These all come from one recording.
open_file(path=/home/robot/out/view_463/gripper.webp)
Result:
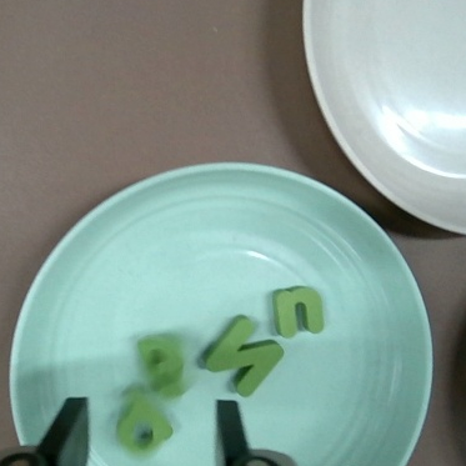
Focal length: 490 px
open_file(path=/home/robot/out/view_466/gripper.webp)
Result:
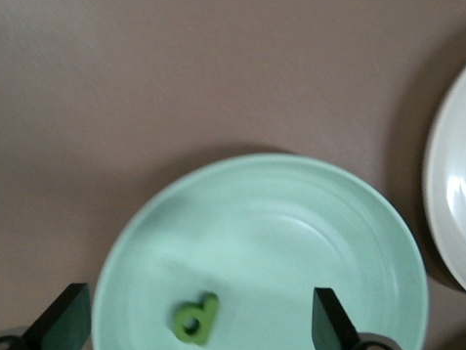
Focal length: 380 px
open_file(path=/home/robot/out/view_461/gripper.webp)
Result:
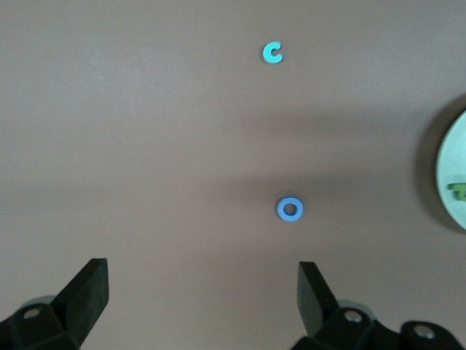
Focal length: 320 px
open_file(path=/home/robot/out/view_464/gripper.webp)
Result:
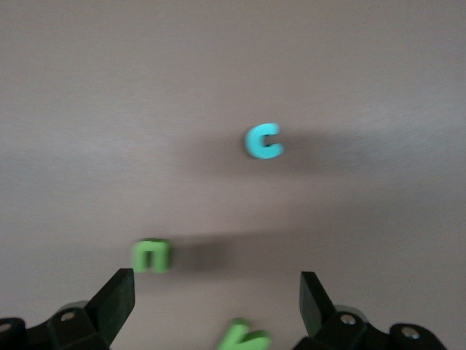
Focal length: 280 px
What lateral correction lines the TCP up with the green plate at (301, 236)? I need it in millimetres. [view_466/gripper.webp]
Measured sideways from the fingers, the position of the green plate at (301, 236) is 57 millimetres right.
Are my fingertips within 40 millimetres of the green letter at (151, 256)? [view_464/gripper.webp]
no
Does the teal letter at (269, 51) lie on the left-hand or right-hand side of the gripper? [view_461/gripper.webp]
Aligning the TCP with the teal letter at (269, 51) requires a shift to the right.
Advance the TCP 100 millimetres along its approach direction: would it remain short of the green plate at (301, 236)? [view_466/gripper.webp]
no
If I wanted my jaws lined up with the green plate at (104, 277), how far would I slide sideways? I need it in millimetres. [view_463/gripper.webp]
The arm's lateral step to align the jaws with the green plate at (104, 277) is 27 millimetres left.
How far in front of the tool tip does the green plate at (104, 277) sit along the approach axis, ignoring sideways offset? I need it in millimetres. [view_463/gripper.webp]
Depth-wise, along the approach, the green plate at (104, 277) lies in front of the fingers by 71 millimetres.
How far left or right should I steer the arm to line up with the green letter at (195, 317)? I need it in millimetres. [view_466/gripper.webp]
With respect to the gripper tips, the lateral displacement of the green letter at (195, 317) is 9 millimetres left.
